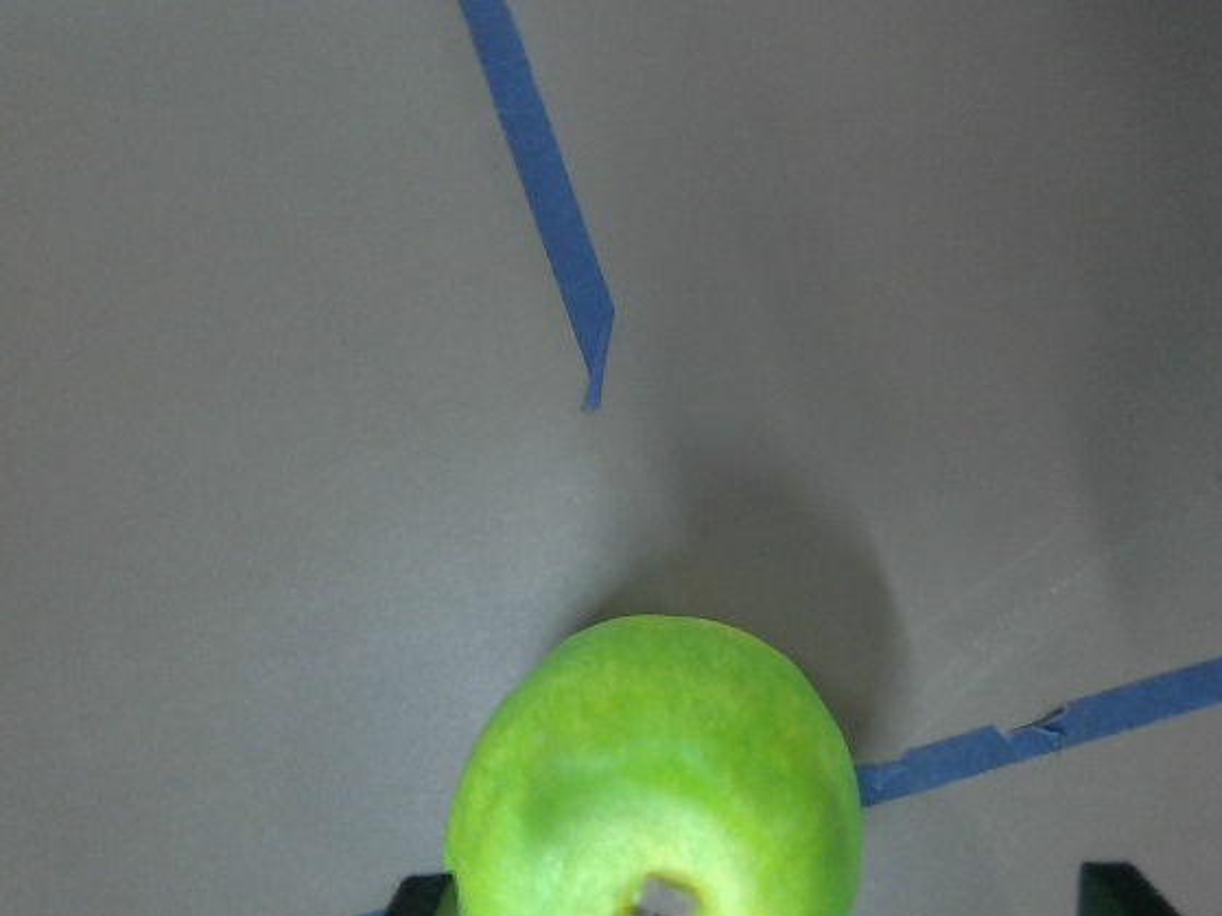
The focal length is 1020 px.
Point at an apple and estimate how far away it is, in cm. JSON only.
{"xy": [656, 831], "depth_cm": 16.4}
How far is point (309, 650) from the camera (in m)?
0.236
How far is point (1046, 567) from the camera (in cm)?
21.7
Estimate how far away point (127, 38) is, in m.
0.220
